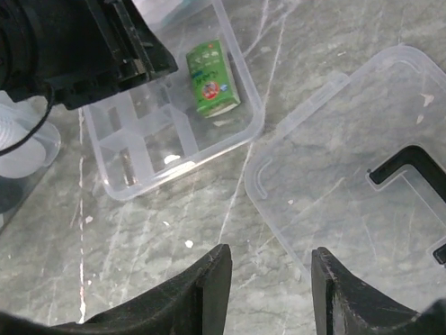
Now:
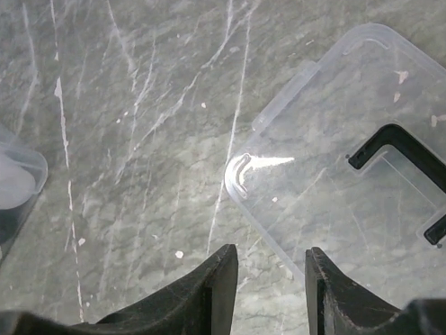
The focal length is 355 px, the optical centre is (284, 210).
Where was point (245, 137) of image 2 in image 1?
[268, 137]
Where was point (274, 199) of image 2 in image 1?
[290, 201]
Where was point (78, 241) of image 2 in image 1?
[85, 219]
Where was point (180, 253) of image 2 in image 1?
[190, 243]
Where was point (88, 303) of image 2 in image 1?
[90, 282]
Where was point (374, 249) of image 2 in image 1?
[382, 261]
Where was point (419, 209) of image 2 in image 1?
[429, 228]
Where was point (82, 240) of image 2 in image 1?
[89, 218]
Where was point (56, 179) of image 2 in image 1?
[68, 154]
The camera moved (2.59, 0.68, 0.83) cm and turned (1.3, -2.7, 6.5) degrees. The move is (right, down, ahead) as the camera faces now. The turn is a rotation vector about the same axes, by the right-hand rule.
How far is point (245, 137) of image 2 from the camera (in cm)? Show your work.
Same point in image 1: (268, 137)
Lens distortion: small
Corrected for the turn = (268, 137) rotated by (-1.3, 2.7, -6.5) degrees = (277, 147)
Parallax in x = 277 − 245 = 32 px
Pixels from centre = 277 − 284 = -7 px
Depth = (focal length × move right − pixels from centre × move ahead) ÷ parallax = (355 × 2.59 − (-7) × 0.83) ÷ 32 = (919.45 − (-5.81)) ÷ 32 = 925.26 ÷ 32 = 28.9 cm
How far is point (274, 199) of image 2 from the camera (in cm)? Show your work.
Same point in image 1: (290, 201)
Lens distortion: small
Corrected for the turn = (290, 201) rotated by (-1.3, 2.7, -6.5) degrees = (306, 207)
Parallax in x = 306 − 274 = 32 px
Pixels from centre = 306 − 284 = 22 px
Depth = (focal length × move right − pixels from centre × move ahead) ÷ parallax = (355 × 2.59 − 22 × 0.83) ÷ 32 = (919.45 − 18.26) ÷ 32 = 901.19 ÷ 32 = 28.2 cm
